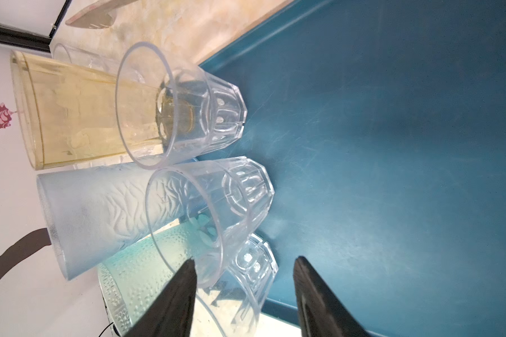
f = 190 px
Input: Which way should a virtual pan shift the view, left or right, so that the dark teal tray @ (382, 88) drifts toward the centre?
Output: right
Input: To drag the frosted tumbler @ (135, 274) toward the middle of the image, which side of it do you hold, left or right?
Output: right
